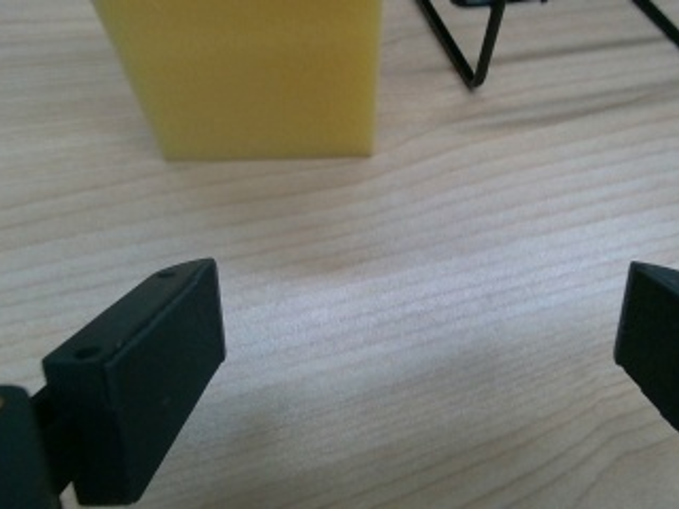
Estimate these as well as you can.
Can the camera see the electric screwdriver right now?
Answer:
No
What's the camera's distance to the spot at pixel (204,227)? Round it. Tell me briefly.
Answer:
Roughly 14cm from the viewpoint.
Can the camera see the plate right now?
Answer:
No
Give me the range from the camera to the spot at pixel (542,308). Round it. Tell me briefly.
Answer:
Looks like 13cm.
